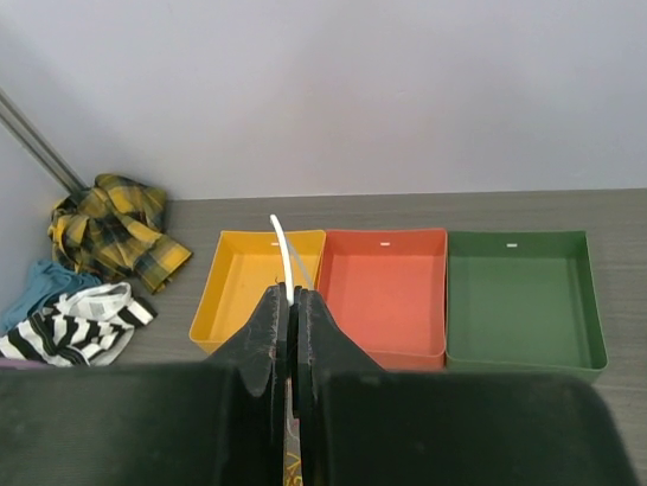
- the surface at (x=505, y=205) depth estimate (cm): 77
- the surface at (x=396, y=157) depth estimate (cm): 77
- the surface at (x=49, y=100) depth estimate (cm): 77
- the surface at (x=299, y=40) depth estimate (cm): 62
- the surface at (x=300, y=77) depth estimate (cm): 67
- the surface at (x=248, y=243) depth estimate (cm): 79
